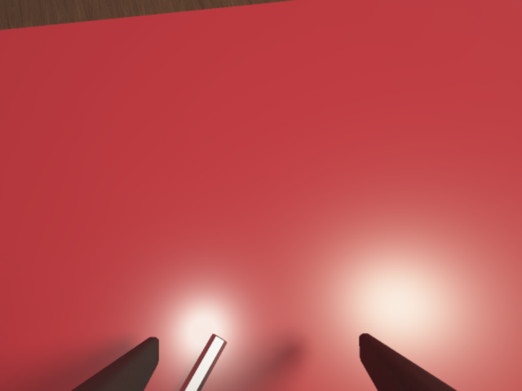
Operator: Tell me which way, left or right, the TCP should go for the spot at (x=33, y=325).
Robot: Left
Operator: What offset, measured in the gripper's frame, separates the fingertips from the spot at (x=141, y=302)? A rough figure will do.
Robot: Left by 58 mm; up by 13 mm; forward by 21 mm
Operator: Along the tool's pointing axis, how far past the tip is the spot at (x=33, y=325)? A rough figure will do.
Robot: 11 mm
